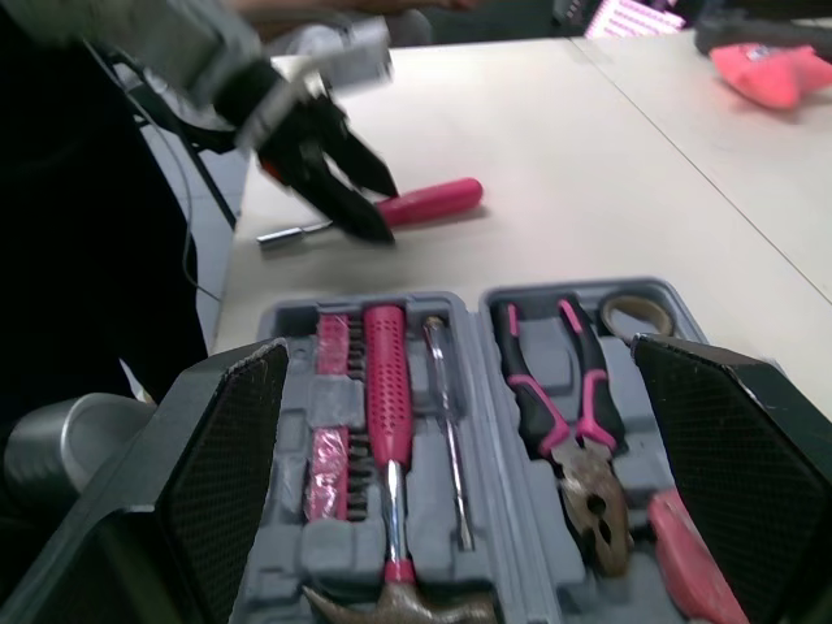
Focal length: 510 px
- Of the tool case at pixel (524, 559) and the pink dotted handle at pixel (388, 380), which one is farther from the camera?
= pink dotted handle
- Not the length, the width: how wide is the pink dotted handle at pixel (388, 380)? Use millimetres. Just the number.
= 22
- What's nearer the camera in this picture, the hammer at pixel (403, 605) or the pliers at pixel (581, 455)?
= hammer
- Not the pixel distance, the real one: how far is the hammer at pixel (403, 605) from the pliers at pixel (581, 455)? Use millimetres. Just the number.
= 100
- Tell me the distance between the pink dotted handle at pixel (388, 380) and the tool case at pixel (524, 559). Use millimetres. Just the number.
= 106
